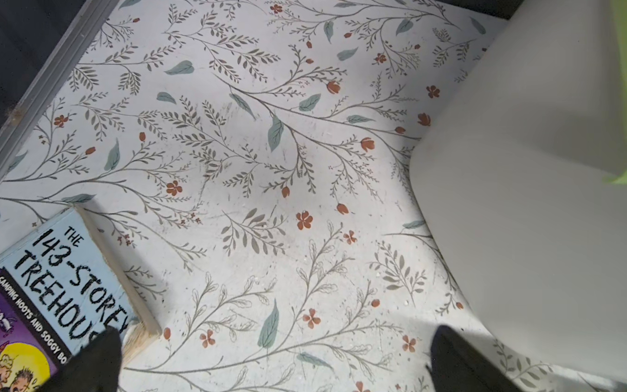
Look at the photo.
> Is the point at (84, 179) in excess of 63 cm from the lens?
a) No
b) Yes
a
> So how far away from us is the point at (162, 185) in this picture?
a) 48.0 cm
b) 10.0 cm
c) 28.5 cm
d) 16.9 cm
c
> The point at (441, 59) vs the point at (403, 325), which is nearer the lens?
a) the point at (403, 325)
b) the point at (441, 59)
a
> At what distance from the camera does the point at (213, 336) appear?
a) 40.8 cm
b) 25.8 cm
b
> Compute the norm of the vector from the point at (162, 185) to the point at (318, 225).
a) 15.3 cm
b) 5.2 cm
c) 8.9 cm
a
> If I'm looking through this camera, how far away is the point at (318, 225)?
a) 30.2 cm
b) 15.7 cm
a
